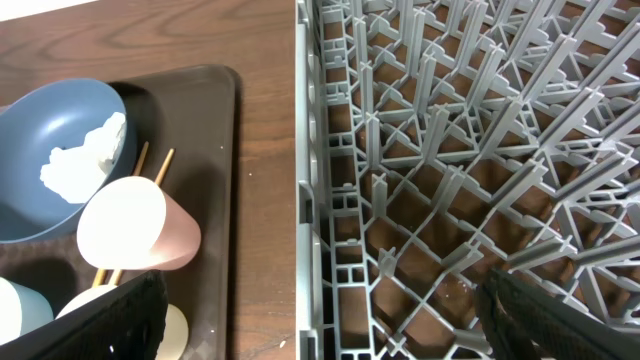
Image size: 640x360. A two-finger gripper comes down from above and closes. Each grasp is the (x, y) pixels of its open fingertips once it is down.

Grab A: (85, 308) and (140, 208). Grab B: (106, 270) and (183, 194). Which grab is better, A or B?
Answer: B

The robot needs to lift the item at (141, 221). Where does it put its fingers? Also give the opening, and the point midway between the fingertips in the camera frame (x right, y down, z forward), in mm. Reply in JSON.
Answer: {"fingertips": [[116, 280], [169, 185]], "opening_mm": 90, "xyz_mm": [-152, 46, 284]}

